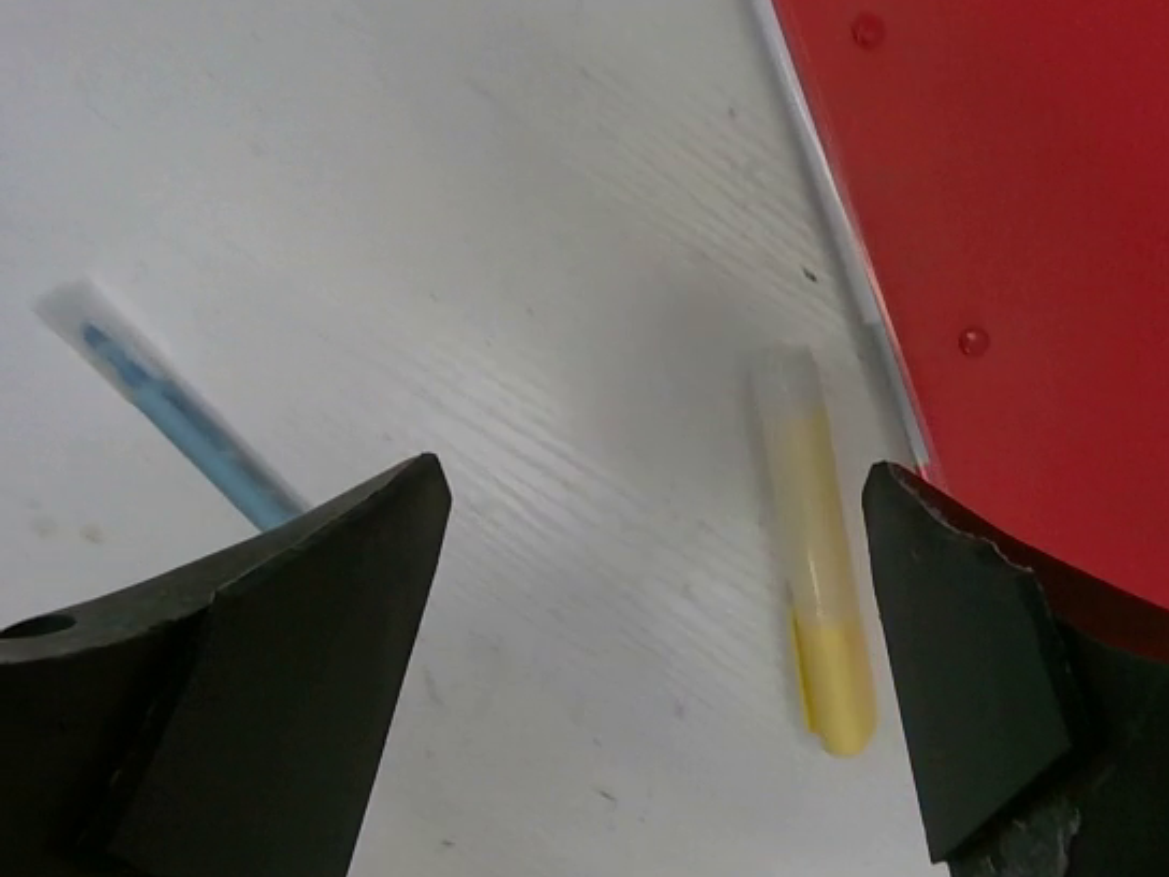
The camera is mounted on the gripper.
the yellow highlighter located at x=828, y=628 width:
1.8 centimetres
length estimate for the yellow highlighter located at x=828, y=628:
11.9 centimetres
